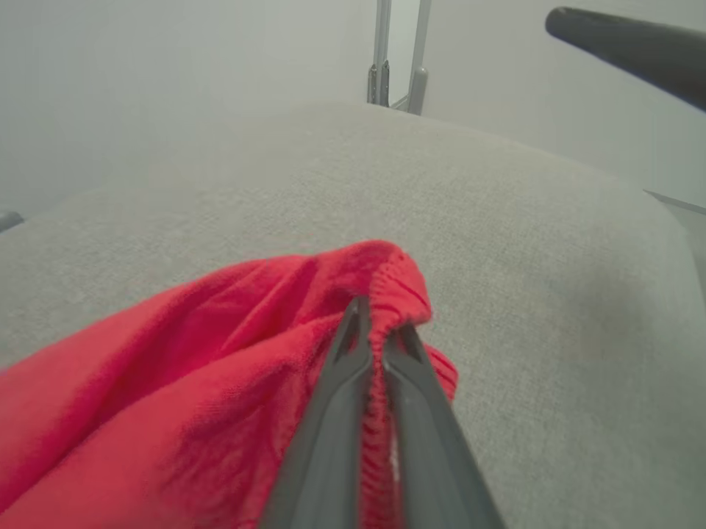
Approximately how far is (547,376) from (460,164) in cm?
25.7

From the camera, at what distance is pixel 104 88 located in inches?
22.03

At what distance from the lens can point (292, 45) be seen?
831 millimetres

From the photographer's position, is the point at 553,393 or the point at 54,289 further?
the point at 54,289

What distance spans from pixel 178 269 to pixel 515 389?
8.58 inches

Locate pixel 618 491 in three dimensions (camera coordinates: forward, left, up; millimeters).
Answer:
(153, -126, -108)

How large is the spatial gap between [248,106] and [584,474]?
84.5 centimetres

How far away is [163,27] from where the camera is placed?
1.946 ft

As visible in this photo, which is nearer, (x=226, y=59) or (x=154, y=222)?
(x=154, y=222)

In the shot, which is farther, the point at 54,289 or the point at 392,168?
the point at 392,168

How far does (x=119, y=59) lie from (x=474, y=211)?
57.3cm

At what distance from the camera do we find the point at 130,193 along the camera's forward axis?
324mm

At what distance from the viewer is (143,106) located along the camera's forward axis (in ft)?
2.028

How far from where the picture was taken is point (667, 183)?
72.1 cm

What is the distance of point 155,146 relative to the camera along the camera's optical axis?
66.2 cm

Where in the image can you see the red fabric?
(207,382)

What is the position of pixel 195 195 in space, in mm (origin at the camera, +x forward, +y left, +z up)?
(321, 133, 59)

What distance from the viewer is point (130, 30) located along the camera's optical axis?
55.7 cm
